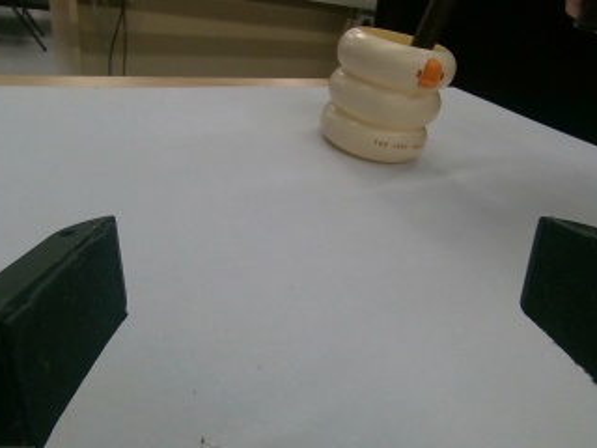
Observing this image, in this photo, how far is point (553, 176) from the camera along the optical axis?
1.425ft

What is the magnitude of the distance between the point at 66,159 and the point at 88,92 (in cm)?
14.0

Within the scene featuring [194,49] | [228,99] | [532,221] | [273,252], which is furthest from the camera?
[194,49]

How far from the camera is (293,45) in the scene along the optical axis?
1745 millimetres

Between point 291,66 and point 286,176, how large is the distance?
1.622m

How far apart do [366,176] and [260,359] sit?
209mm

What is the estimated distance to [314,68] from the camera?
1.857 metres

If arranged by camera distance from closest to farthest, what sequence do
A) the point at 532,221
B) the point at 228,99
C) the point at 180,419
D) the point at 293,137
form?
the point at 180,419
the point at 532,221
the point at 293,137
the point at 228,99

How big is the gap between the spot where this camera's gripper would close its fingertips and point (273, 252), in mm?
118

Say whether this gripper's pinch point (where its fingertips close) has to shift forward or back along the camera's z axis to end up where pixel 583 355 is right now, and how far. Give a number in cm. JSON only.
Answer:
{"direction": "back", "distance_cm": 3.2}

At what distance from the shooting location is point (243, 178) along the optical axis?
0.293m

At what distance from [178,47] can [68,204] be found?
57.60 inches

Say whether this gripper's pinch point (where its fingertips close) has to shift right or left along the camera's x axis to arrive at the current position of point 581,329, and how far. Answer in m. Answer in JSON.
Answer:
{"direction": "right", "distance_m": 0.050}

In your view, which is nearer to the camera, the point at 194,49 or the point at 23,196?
the point at 23,196

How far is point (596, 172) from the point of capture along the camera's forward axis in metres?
0.473

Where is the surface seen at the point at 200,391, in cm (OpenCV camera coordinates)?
(-3.7, 6.3, 15.1)

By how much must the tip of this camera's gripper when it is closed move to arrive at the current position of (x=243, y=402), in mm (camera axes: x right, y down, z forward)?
(-26, 61, 38)

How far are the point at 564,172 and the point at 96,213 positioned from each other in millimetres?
468

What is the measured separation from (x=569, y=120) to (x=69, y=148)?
0.840m

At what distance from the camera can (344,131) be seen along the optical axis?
0.358 meters

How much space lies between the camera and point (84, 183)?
0.245 meters

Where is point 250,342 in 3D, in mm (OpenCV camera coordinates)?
(-21, 51, 175)

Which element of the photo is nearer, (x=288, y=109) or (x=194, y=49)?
(x=288, y=109)

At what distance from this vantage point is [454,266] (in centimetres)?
25.6

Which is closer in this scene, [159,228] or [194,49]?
[159,228]

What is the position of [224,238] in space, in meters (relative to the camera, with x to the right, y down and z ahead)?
(-0.042, 0.008, 0.230)

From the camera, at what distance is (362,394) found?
0.165 m
